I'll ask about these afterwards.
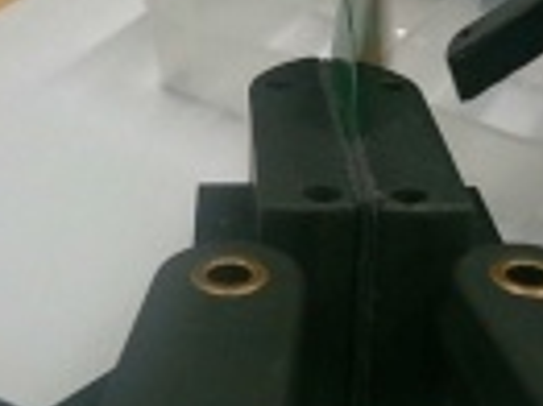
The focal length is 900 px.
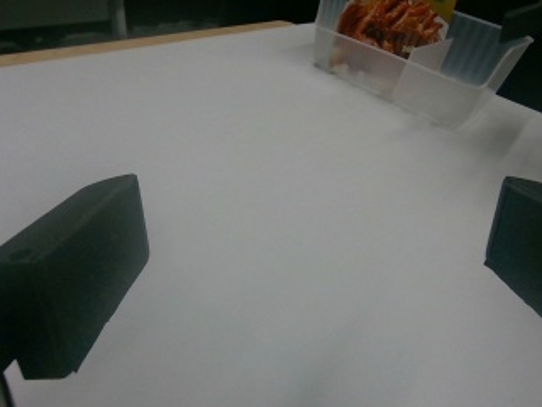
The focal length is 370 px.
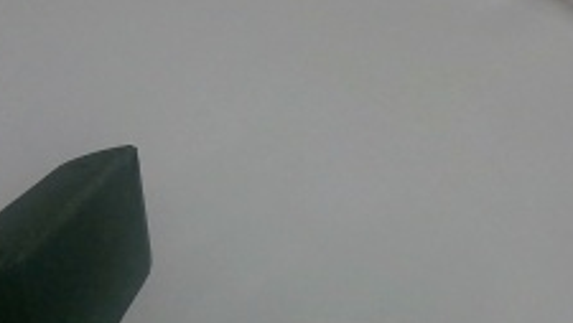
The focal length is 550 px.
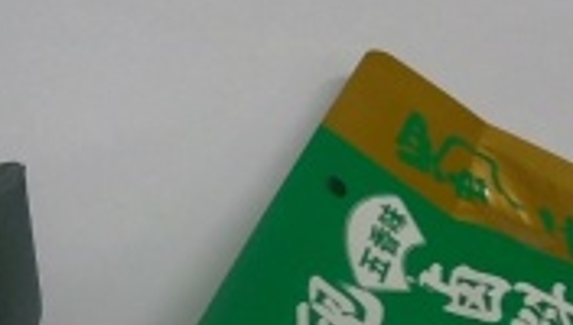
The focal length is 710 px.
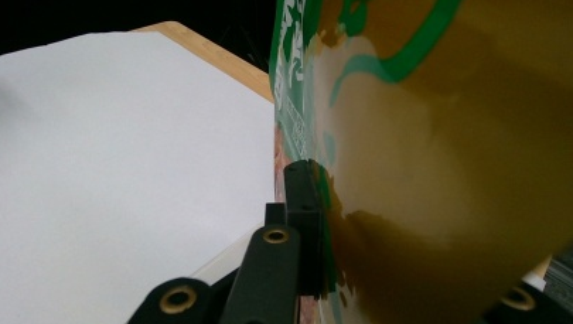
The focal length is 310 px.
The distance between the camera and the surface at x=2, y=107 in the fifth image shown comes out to 41.5 centimetres.
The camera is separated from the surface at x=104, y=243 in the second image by 7.4 centimetres.
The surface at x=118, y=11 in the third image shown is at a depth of 31.2 centimetres.
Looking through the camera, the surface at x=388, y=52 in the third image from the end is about 32.0 centimetres away.
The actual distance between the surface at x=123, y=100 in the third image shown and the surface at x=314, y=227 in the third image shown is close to 10.8 centimetres.
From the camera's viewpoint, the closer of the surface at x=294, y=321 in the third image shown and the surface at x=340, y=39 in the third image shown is the surface at x=294, y=321 in the third image shown.
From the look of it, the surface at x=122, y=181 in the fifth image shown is 33.8 centimetres from the camera.
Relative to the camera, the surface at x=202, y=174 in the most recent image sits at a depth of 35.1 centimetres.
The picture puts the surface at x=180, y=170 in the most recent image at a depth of 35.4 centimetres.
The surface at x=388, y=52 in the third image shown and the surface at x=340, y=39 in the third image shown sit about 2.9 centimetres from each other.
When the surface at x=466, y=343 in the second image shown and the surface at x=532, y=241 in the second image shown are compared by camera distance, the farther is the surface at x=466, y=343 in the second image shown.
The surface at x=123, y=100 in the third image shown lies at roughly 25.7 centimetres from the camera.
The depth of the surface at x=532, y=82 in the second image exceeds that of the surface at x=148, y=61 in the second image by 9.8 centimetres.
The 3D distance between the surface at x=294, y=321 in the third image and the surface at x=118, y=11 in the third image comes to 20.8 centimetres.
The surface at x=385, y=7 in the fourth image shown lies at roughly 32.6 centimetres from the camera.
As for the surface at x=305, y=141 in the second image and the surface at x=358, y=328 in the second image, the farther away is the surface at x=305, y=141 in the second image.
